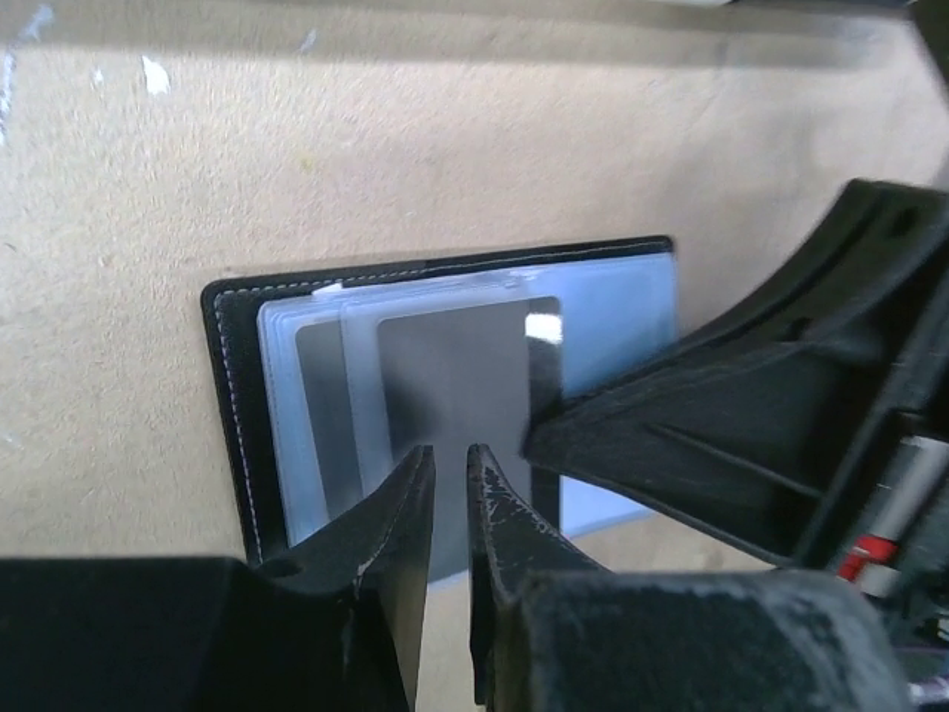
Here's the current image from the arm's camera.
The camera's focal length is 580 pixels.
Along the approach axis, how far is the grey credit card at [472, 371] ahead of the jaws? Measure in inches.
1.3 in.
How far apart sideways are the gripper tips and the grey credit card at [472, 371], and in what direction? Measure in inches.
0.2 in to the right.
